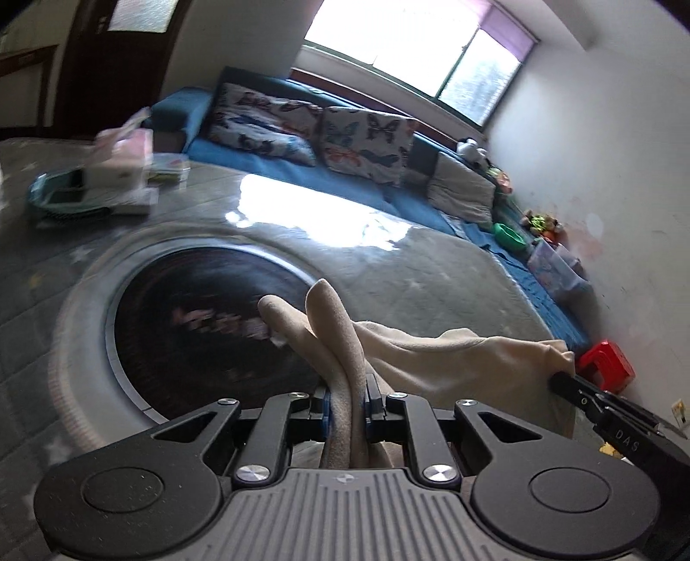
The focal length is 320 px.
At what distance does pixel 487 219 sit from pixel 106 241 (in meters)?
2.37

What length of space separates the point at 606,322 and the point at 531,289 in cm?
64.5

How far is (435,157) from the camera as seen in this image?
2.08 meters

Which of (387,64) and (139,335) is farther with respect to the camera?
(387,64)

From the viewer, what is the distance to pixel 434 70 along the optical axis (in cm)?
231.3

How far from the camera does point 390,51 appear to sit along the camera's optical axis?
2.14m

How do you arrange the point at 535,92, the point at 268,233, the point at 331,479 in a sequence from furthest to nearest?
the point at 535,92 > the point at 268,233 > the point at 331,479

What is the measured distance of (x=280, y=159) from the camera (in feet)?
4.92

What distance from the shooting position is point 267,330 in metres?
0.29

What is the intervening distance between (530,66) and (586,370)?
2.92 m

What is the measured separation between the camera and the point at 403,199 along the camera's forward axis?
189.6 centimetres

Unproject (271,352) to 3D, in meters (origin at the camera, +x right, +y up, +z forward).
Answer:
(-0.069, -0.044, 0.279)

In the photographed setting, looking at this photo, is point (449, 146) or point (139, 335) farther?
point (449, 146)

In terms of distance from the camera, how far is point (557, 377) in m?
0.23

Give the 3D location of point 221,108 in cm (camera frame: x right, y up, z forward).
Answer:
(-69.5, 106.9, 141.6)

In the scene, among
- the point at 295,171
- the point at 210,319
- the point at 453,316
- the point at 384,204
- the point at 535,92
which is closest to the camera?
the point at 210,319

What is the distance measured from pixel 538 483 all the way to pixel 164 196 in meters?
0.46

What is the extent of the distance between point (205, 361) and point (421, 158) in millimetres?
2207

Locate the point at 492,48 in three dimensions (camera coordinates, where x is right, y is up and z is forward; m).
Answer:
(1.425, 2.508, 2.150)

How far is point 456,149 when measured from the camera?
230.6 centimetres

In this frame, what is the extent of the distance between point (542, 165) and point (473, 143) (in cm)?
67.6

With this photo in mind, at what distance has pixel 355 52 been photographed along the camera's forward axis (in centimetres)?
211.0
